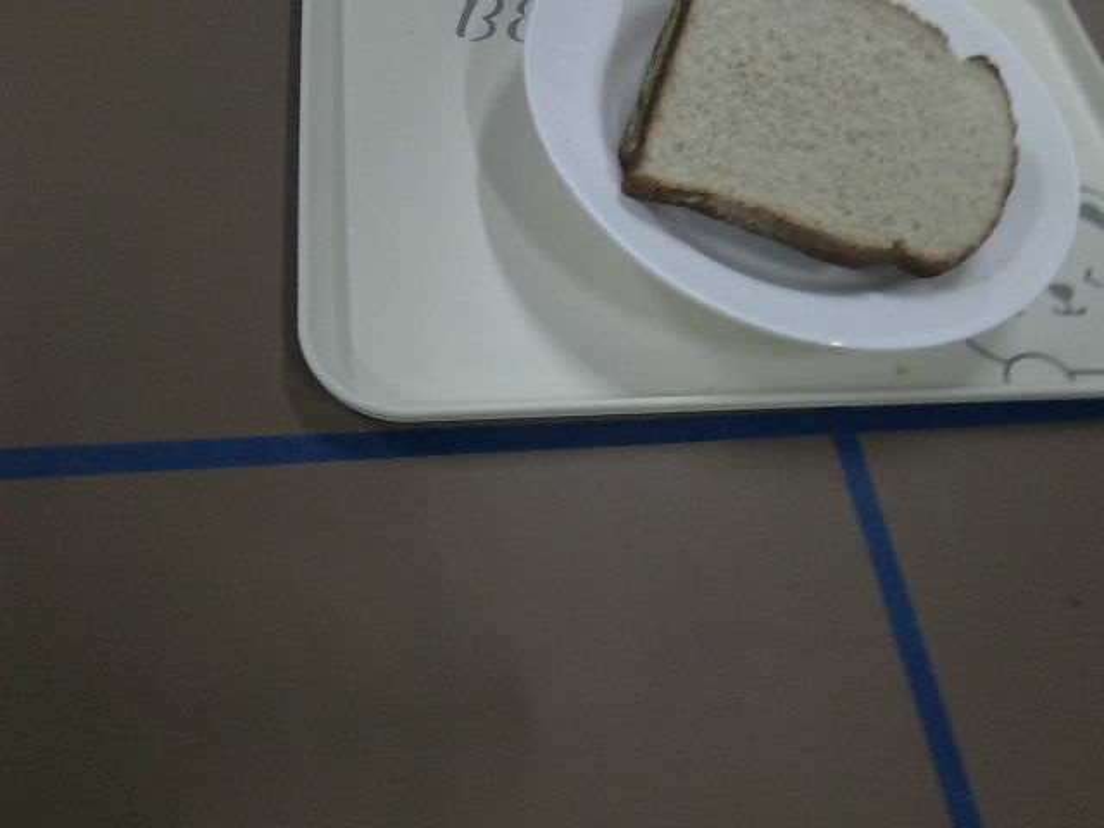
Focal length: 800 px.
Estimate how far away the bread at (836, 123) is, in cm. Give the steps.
Actual size ~ 14.1 cm
Edges: (651, 62), (1013, 182)
Size in the image = sqrt((1013 - 651)**2 + (182 - 62)**2) = 381 px
Depth = focal length * actual size / size in the image = 800 * 14.1 / 381 = 29.6 cm
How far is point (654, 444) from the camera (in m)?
0.280
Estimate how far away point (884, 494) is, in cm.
28.5
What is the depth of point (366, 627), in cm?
24.0
